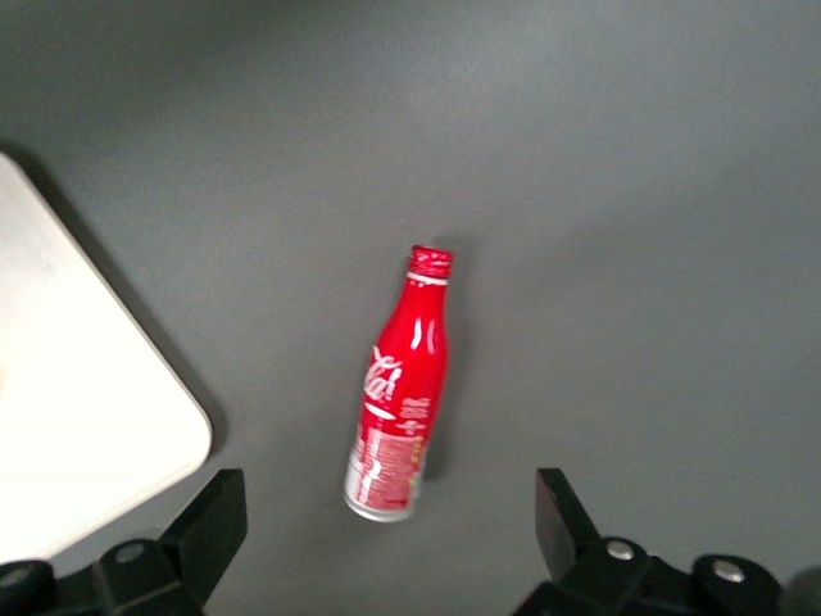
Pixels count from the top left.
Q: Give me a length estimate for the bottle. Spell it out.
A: Seven inches.
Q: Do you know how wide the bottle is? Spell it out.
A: Two inches.
